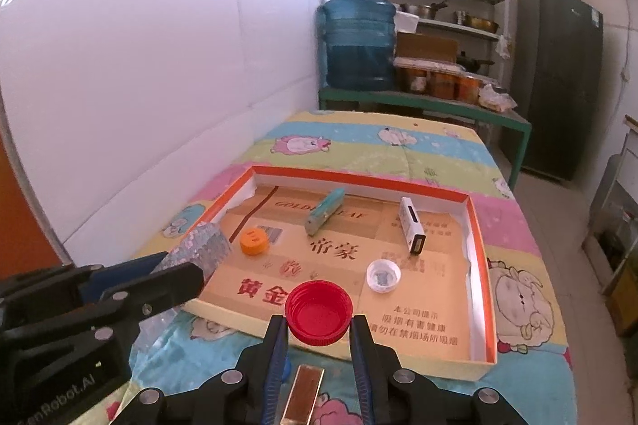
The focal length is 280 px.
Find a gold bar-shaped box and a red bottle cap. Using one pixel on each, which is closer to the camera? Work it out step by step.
Gold bar-shaped box: at (301, 407), depth ≈ 16.2 cm
Red bottle cap: at (320, 312), depth ≈ 12.8 cm
Compare the depths: 12.8 < 16.2
Closer to the camera: red bottle cap
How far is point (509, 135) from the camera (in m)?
1.641
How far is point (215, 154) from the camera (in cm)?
44.1
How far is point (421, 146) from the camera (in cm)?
50.5
